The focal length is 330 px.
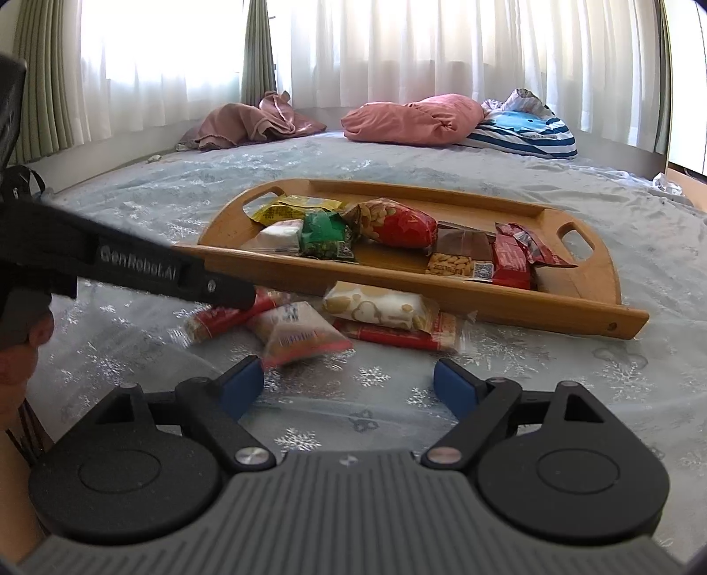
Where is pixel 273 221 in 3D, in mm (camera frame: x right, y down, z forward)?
(-77, -61, 319)

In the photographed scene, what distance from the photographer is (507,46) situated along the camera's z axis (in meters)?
1.182

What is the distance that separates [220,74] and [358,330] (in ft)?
6.001

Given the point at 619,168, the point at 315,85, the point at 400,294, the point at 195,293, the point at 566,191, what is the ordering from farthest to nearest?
the point at 315,85 → the point at 619,168 → the point at 566,191 → the point at 400,294 → the point at 195,293

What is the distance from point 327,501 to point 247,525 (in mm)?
14

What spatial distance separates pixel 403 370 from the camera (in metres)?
0.164

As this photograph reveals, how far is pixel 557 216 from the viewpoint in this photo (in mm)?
326

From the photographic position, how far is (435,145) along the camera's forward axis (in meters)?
1.047

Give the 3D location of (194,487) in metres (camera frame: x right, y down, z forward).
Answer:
(-0.027, 0.035, 0.044)

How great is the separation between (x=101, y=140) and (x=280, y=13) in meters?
1.268

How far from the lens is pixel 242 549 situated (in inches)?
1.31

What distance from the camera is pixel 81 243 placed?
0.075 meters

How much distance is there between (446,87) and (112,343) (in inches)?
68.58

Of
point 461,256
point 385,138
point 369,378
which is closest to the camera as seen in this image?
point 369,378

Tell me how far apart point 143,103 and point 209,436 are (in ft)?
5.118

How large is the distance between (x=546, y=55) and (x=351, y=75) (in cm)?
104.5

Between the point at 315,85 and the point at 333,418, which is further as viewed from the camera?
the point at 315,85

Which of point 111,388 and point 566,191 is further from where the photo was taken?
point 566,191

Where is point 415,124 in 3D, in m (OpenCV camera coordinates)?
(0.223, -0.543, 1.029)

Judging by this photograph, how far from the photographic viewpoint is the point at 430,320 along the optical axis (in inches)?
7.28

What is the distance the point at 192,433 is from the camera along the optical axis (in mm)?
71

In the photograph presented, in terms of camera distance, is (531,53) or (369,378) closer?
(369,378)

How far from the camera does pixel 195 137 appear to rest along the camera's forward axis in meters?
1.307
